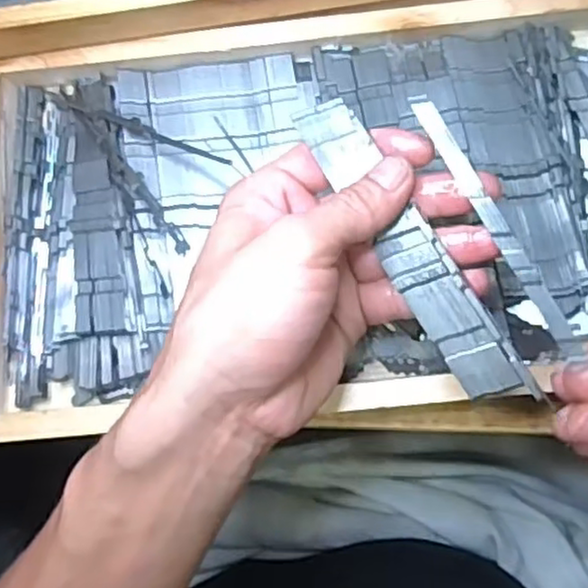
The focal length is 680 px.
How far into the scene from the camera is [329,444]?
551 millimetres

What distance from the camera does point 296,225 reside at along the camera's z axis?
0.804 feet

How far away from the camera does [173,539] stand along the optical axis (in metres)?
0.28

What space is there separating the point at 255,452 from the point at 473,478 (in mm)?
308

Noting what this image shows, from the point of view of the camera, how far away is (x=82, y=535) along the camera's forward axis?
10.80 inches

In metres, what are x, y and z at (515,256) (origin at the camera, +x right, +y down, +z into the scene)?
(0.087, -0.015, 0.263)

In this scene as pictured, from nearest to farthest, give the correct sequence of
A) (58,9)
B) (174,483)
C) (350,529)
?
(174,483), (58,9), (350,529)

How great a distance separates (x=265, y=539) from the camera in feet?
1.72

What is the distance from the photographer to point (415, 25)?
0.33 meters

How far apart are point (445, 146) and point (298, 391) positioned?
11.4cm

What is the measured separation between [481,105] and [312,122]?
10.2cm

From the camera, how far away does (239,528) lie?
523mm

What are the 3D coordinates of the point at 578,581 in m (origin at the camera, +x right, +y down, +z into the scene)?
(0.180, 0.177, 0.452)

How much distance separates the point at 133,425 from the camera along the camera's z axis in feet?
0.85

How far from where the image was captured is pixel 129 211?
350 millimetres

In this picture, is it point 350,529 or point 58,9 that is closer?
point 58,9

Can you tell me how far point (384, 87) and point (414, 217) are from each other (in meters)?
0.10

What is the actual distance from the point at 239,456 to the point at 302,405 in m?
0.03

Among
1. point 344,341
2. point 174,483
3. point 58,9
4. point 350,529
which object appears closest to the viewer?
point 174,483

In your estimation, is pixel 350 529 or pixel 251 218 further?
pixel 350 529

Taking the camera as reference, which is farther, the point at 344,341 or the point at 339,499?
the point at 339,499

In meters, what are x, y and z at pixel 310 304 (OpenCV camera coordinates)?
(0.006, 0.003, 0.243)

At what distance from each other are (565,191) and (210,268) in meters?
0.18
